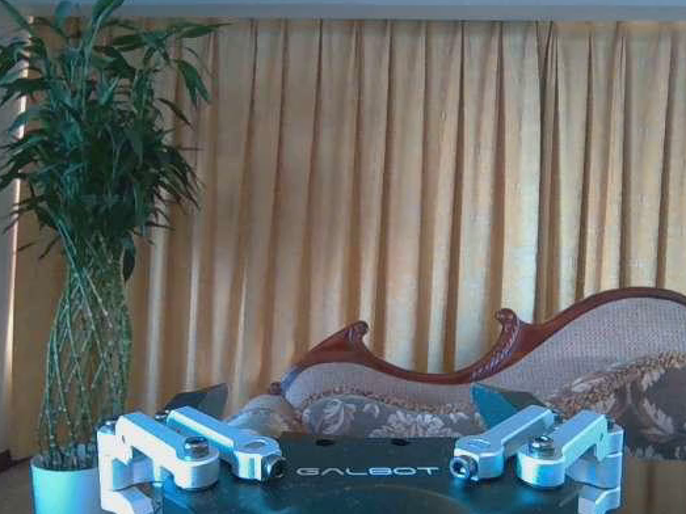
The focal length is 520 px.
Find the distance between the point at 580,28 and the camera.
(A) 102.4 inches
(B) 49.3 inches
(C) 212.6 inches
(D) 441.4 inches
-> A
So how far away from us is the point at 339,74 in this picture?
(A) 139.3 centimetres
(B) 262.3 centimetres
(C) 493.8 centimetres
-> B
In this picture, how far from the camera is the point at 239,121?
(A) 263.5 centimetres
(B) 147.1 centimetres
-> A
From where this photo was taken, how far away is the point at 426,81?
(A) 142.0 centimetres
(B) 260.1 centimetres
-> B
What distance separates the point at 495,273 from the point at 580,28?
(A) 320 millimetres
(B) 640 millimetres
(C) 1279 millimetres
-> C
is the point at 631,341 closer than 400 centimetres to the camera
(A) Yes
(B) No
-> A
